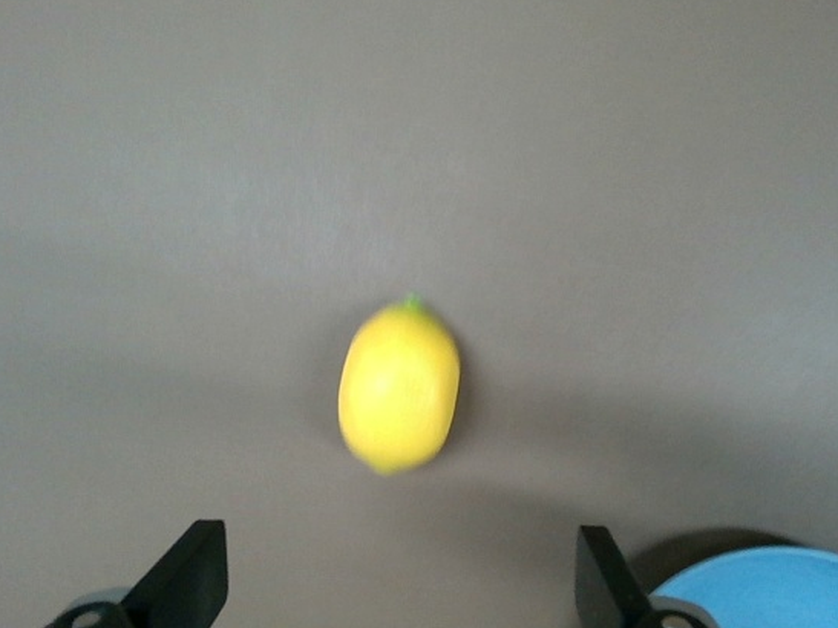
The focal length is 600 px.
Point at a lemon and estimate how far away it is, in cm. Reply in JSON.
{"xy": [399, 383], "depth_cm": 29.1}
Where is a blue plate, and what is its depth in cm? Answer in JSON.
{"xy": [760, 592], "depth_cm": 33.6}
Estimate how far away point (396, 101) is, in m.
0.346
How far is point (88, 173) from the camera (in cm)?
35.9
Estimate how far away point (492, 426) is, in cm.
35.0
